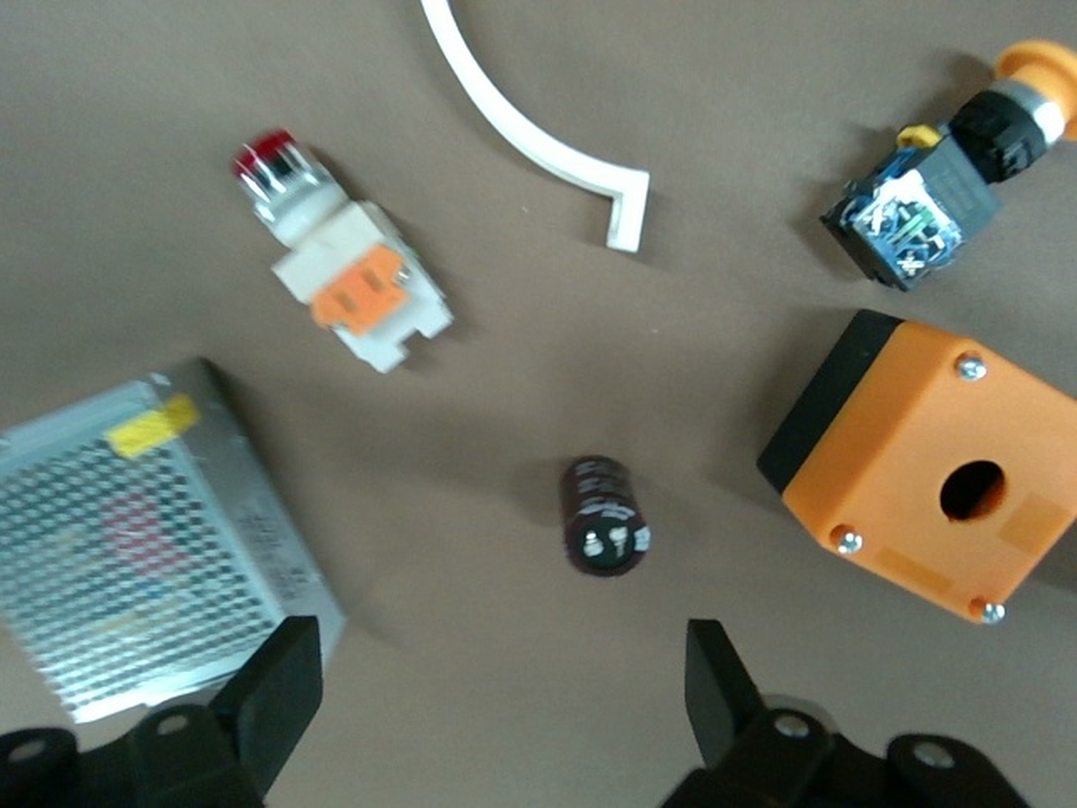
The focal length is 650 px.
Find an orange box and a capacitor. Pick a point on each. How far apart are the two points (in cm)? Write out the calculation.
Orange box: at (921, 463), depth ~ 20.0 cm
Capacitor: at (606, 517), depth ~ 22.4 cm
Difference across the image ~ 9.7 cm
Depth difference = 22.4 - 20.0 = 2.4 cm
Straight-line distance = sqrt(difference across the image**2 + depth difference**2) = sqrt(9.7**2 + 2.4**2) = 10.0 cm
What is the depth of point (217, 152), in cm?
22.8
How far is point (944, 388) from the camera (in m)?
0.19
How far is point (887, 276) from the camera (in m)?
0.23
